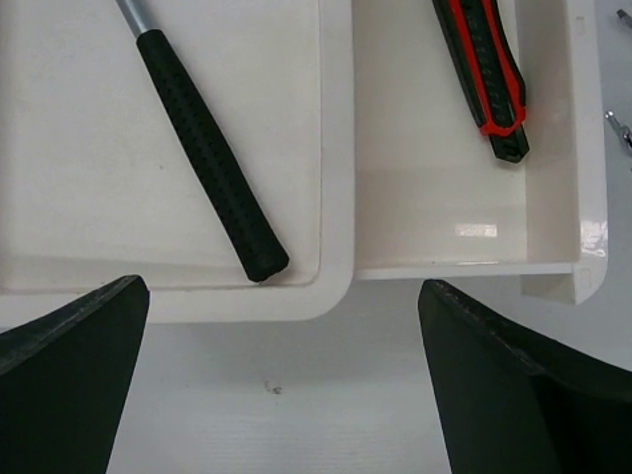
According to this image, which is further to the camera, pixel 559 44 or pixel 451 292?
pixel 559 44

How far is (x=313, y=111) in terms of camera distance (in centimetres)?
24.3

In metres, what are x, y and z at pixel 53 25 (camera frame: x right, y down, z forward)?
(-0.133, -0.107, 0.256)

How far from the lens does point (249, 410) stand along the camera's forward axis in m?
0.480

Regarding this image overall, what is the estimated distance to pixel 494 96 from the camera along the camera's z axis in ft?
0.994

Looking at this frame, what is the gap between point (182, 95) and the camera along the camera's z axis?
9.30 inches

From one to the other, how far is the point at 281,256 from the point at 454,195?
0.439 feet

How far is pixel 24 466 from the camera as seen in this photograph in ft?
0.280

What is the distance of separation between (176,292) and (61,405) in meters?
0.130

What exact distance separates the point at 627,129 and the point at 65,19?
1.469 ft

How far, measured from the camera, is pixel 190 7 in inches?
9.90

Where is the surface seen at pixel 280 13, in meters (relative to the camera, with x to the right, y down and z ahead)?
(-0.017, -0.107, 0.247)

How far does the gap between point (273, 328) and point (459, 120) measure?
0.259m

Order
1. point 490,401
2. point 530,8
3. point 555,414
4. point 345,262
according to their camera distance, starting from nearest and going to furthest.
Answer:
point 555,414
point 490,401
point 345,262
point 530,8

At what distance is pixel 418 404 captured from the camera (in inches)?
18.37

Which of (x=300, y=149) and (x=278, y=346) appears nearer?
(x=300, y=149)

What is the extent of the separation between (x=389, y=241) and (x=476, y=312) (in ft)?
0.677

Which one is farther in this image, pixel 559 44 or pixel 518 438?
pixel 559 44

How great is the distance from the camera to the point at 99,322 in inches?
4.56

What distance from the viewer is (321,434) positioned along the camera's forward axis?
47.3cm

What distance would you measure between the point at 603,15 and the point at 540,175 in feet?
0.914

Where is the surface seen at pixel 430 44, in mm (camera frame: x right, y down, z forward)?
(71, -120, 324)

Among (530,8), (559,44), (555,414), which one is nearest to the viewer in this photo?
(555,414)
